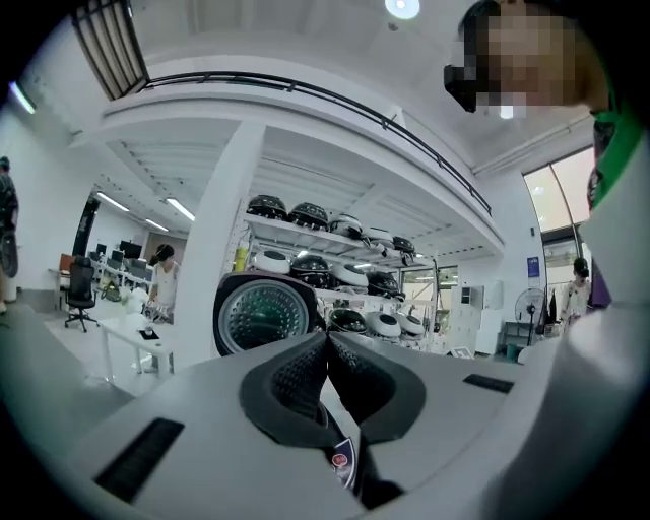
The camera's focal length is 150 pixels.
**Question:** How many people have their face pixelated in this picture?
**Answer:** Just one

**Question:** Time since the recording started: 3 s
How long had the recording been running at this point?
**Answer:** 3 seconds

**Question:** Taking depth into account, what's the distance between the spot at <313, 174> and the point at <261, 316>?
**Answer:** The distance from the spot at <313, 174> to the point at <261, 316> is 6.7 feet.

**Question:** From this vantage point, how far off is the point at <261, 316>?
**Answer:** The camera depth at the point at <261, 316> is 1.2 feet.

**Question:** Estimate depth: the spot at <436, 148>.
**Answer:** The z-distance from the camera to the spot at <436, 148> is 8.6 feet.

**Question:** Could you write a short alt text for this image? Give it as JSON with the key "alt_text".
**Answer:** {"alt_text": "Fisheye view from a gripper in a white workshop, with shelves of rounded black and white objects beneath a balcony and a person with a blurred face at the upper right."}

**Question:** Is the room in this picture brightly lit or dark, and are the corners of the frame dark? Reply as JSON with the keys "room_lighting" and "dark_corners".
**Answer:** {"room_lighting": "bright", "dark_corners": true}

